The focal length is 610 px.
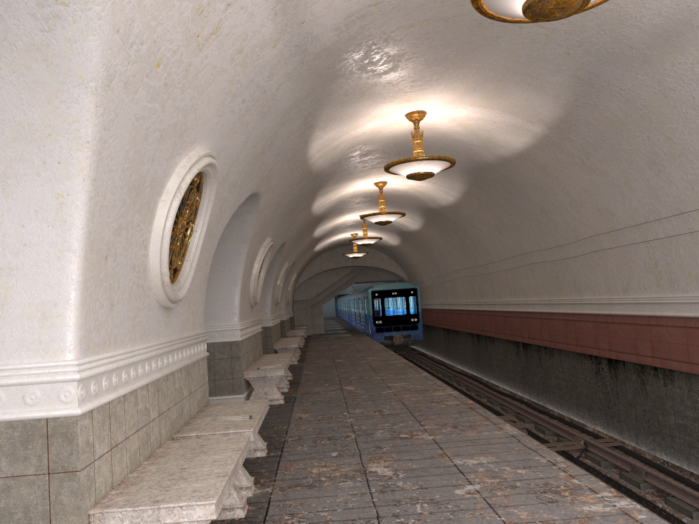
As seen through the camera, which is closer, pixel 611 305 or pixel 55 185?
pixel 55 185

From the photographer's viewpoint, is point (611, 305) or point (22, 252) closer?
point (22, 252)

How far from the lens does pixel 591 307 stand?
9.79 metres

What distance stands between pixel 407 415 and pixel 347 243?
1916 cm

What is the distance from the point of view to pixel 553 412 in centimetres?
1185

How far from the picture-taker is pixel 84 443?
292cm

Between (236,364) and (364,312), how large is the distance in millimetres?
18802

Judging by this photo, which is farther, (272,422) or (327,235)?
(327,235)

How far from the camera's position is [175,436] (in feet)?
15.0

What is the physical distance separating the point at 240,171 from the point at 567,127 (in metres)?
4.27

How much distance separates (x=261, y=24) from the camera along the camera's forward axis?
13.1 ft

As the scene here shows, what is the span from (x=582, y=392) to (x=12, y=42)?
1031cm

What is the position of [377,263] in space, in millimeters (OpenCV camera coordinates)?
(1296, 78, 27704)

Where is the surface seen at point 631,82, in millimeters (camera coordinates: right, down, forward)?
(2855, -1819, 6122)

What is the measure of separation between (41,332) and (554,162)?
759 cm

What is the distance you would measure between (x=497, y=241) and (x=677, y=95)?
25.1ft

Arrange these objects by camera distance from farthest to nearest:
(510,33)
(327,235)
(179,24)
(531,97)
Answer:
(327,235) > (531,97) > (510,33) > (179,24)

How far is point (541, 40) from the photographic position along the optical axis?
19.9 feet

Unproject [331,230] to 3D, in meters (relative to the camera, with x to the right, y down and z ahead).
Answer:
(-0.59, -1.04, 19.76)

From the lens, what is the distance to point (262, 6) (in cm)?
380

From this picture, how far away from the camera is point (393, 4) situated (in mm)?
5081

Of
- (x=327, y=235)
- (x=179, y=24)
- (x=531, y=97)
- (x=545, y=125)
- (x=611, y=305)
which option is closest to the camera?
(x=179, y=24)

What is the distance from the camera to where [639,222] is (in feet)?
25.8
